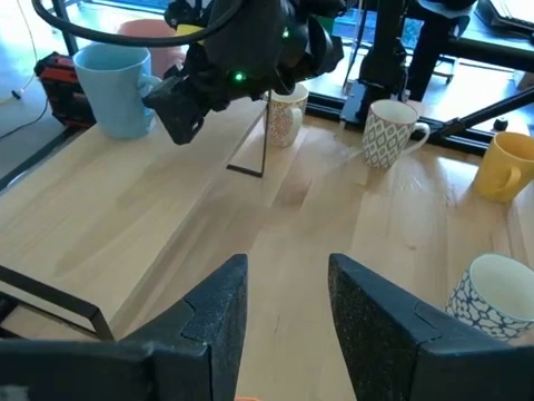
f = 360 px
Q: What are the camera-frame x, y, z coordinates of the handle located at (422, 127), in cm? The axes are x right, y down, z forward.
A: 30.5, -13.9, 64.7
